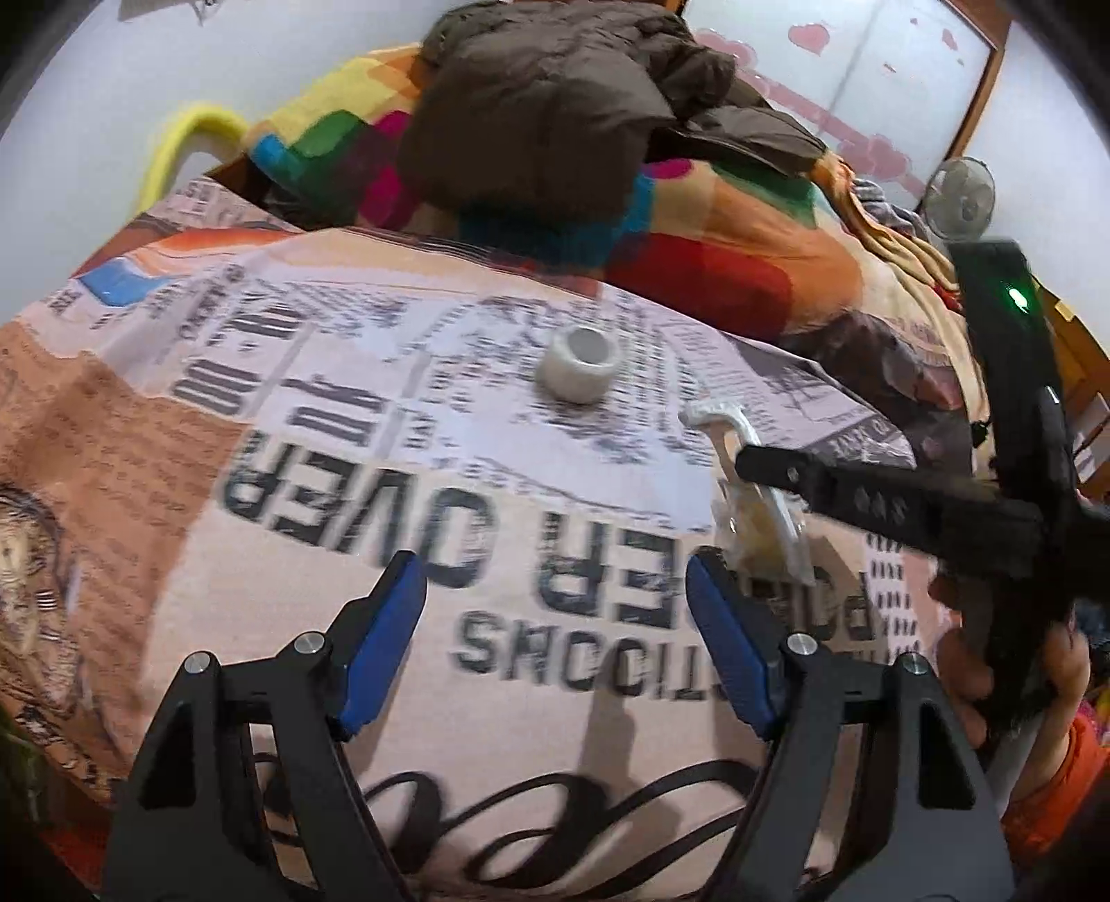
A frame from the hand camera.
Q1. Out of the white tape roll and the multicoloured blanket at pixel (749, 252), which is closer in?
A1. The white tape roll

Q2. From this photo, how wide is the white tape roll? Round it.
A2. 0.03 m

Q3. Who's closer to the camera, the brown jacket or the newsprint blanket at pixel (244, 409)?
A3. The newsprint blanket

